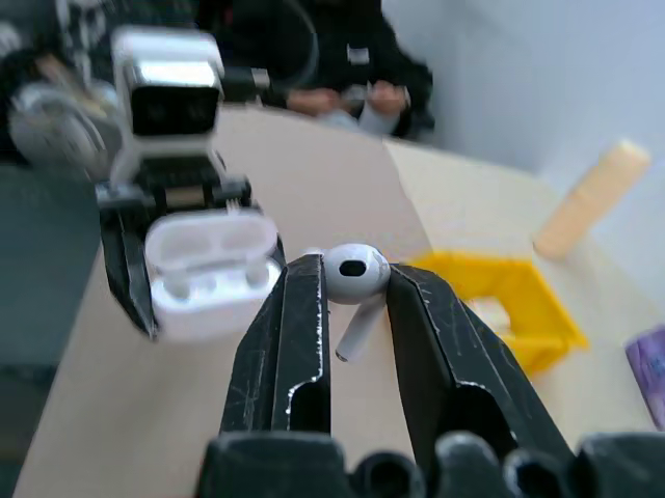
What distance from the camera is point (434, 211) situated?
619 mm

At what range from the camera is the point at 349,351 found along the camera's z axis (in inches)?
4.58

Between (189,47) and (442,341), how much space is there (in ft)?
0.570

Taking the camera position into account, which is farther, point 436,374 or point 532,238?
point 532,238

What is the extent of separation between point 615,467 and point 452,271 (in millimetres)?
394

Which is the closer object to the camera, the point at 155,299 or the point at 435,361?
the point at 435,361

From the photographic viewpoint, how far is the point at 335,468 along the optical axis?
0.044 m

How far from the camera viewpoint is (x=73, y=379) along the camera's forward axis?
0.945 feet

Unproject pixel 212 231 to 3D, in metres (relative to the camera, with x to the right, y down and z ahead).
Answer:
(-0.045, -0.006, 0.159)

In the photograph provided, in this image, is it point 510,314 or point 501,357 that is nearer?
point 501,357

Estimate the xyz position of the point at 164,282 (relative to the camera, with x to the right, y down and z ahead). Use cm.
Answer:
(-6.2, 1.3, 15.5)

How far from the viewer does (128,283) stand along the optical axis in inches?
6.55

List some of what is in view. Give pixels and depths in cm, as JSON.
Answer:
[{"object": "sixth earbud", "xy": [353, 279], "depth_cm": 9.4}]

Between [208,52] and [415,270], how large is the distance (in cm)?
14.9

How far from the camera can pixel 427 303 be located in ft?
0.238

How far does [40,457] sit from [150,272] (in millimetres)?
182

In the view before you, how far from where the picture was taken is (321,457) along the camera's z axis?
0.045 meters

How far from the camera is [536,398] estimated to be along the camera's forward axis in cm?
5.9
